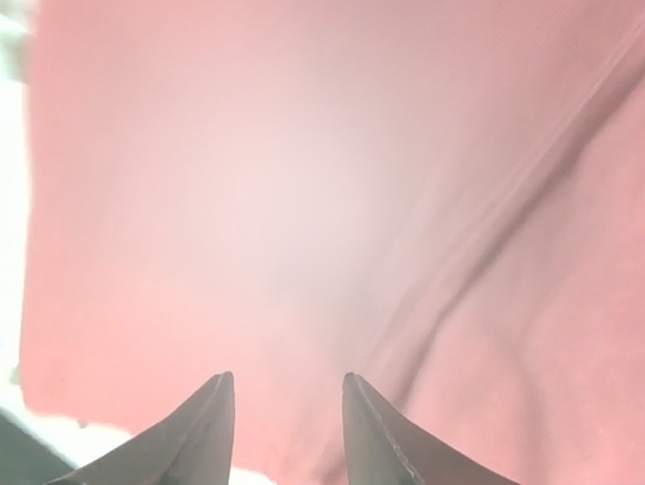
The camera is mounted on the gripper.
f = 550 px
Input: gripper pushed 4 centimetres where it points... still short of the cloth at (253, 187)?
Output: yes
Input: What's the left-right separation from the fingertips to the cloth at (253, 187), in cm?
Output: left: 1.0 centimetres
